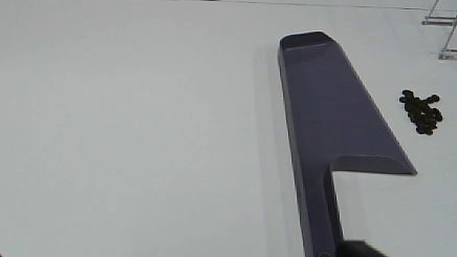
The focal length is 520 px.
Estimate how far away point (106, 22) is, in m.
0.662
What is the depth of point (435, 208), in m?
0.478
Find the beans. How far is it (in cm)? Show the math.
Pixel: (422, 111)
Edge pixels: (406, 112), (440, 112)
Span in pixels = 440 - 406 = 34 px
Physical span ~ 3.7 cm
Depth = focal length * physical span / span in pixels = 520 * 3.7 / 34 = 56.6 cm
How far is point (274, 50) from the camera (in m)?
0.632
